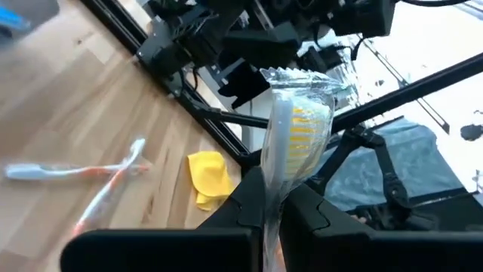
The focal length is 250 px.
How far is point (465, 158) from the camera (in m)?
3.115
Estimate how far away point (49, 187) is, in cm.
28.1
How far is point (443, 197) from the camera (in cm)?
184.6
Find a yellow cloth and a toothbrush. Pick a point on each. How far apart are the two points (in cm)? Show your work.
Yellow cloth: pixel (210, 177), depth ≈ 53.4 cm
Toothbrush: pixel (17, 171), depth ≈ 26.0 cm
Difference across the image ≈ 17.8 cm
Depth difference = 53.4 − 26.0 = 27.4 cm
Total distance = √(difference across the image² + depth difference²) = √(17.8² + 27.4²) = 32.7 cm
